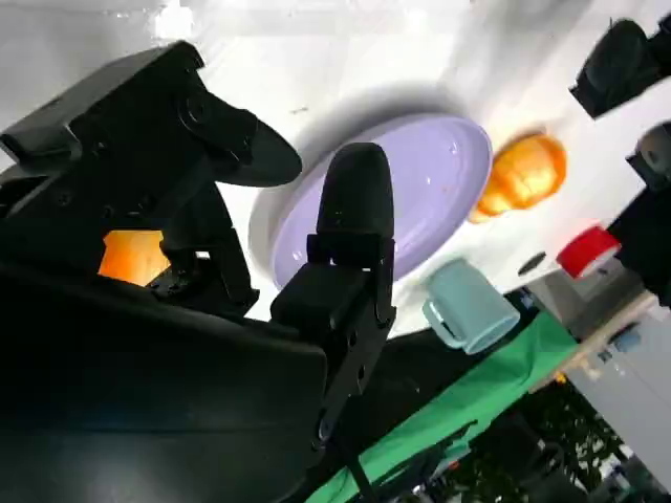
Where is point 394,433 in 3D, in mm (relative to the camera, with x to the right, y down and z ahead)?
(126, 380, 873)

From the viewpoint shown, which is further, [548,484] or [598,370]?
[598,370]

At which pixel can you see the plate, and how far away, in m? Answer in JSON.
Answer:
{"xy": [419, 190], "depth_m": 0.347}

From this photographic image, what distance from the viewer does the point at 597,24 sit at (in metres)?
0.307

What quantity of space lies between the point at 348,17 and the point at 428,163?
0.146m

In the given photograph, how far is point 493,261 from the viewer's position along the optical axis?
23.04 inches

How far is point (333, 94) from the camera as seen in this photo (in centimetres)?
23.5

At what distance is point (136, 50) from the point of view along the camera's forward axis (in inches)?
6.64

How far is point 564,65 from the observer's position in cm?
32.4

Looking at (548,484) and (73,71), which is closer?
(73,71)

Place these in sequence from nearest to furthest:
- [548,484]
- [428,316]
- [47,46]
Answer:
[47,46] → [428,316] → [548,484]

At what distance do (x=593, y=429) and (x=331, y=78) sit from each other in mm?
4729

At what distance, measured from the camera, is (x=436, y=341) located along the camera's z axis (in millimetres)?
1011

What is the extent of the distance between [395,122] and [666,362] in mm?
2520

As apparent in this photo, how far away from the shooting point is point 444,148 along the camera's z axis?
0.317 m

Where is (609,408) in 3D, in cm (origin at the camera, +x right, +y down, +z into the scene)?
(165.3, 92.2, 245.3)

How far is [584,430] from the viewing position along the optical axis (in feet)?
12.806

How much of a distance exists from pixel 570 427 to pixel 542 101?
14.812ft
